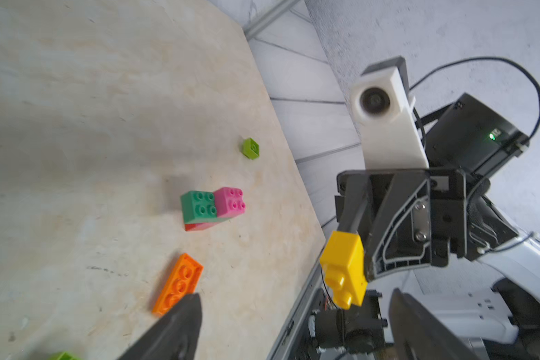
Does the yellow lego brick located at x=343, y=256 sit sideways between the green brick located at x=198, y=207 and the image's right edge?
yes

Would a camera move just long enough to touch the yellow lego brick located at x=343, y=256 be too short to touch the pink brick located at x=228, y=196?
yes

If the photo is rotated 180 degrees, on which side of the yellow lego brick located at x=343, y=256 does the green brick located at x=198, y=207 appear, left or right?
right

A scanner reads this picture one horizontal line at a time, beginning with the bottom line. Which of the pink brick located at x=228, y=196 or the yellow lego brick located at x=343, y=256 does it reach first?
the yellow lego brick

